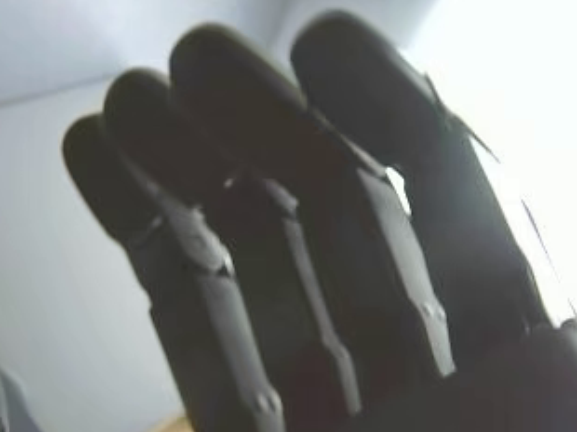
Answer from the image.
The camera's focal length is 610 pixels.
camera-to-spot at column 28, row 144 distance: 300 millimeters
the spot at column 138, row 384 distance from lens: 246 millimeters
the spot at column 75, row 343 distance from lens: 247 millimeters
